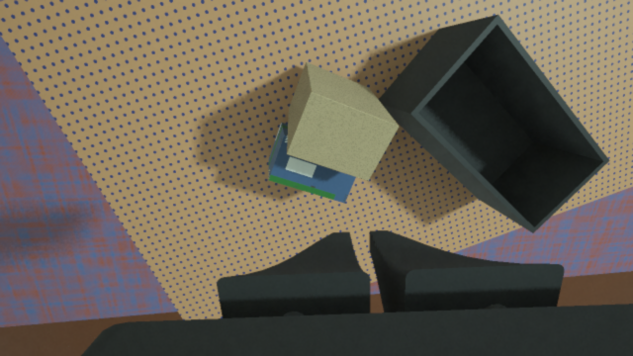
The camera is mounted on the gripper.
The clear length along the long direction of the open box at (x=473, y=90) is 16.7 cm.
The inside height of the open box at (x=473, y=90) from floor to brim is 7.9 cm.
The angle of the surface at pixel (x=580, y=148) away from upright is 0 degrees.
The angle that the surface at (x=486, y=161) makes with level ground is 0 degrees.
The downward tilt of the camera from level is 69 degrees.
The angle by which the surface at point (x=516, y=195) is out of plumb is 0 degrees.
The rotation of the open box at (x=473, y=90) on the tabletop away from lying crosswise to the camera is 40 degrees.
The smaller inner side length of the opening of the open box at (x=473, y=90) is 8.2 cm.
